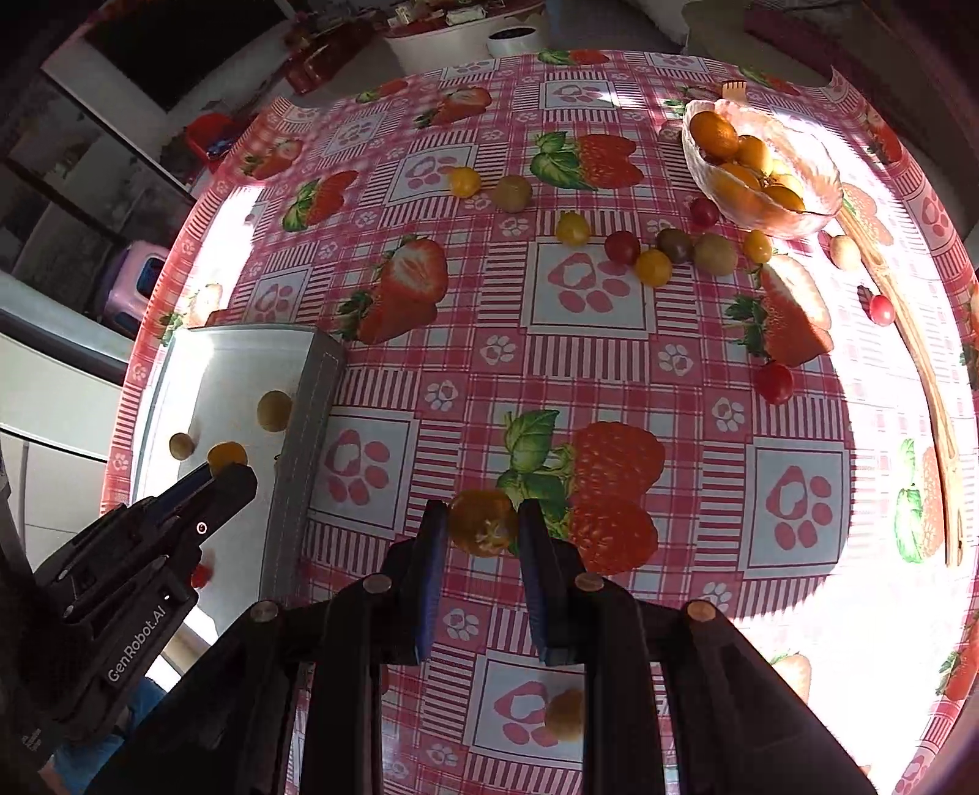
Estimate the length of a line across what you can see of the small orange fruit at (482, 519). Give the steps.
Real size: about 2.2 cm
Edge pixels: (482, 489), (482, 557)
Size in pixels = 557 - 489 = 68 px
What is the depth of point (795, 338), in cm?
15.8
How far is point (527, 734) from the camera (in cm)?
14.6
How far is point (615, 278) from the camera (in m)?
0.197
